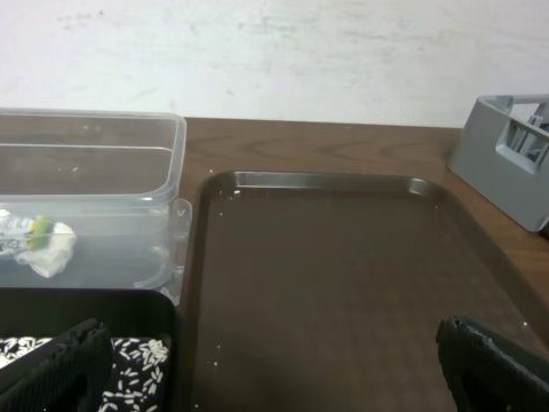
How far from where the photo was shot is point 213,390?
23.7cm

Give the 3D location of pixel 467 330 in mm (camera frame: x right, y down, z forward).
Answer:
(42, 27, 81)

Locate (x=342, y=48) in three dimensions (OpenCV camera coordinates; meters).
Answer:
(0.100, -0.232, 0.548)

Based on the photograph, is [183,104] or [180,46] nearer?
[180,46]

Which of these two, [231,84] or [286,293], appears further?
[231,84]

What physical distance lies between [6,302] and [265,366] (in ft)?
0.584

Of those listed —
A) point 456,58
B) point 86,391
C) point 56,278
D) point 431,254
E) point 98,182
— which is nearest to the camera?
point 86,391

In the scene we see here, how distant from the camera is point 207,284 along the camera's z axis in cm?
30.8

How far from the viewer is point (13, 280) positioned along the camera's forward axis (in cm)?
27.0

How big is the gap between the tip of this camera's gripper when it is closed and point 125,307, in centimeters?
18.9

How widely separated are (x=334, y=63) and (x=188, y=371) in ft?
1.558

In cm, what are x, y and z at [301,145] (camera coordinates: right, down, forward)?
(3.8, -8.7, 53.7)

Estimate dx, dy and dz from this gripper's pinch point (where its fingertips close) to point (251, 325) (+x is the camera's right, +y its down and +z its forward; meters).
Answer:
(-0.016, 0.056, 0.185)

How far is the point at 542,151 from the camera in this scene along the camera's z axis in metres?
0.394

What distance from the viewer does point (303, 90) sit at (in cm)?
57.7

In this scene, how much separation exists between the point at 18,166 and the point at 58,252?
0.524 feet

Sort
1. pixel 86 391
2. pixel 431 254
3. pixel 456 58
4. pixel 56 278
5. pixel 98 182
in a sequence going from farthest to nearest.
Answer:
pixel 456 58 → pixel 98 182 → pixel 431 254 → pixel 56 278 → pixel 86 391

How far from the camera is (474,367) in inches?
2.94

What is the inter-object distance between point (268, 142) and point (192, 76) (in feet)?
0.495

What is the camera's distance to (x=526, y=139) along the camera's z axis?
1.346 ft

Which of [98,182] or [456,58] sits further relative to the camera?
[456,58]

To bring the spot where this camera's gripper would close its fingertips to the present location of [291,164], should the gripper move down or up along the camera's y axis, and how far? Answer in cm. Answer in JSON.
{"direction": "up", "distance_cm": 8.9}

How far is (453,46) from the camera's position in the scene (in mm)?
563

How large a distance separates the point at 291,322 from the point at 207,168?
0.243 meters

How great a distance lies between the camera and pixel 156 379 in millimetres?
238

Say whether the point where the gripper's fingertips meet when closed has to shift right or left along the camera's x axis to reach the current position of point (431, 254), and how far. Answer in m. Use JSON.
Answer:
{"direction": "right", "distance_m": 0.156}

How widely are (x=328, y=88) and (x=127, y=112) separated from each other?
0.306 meters
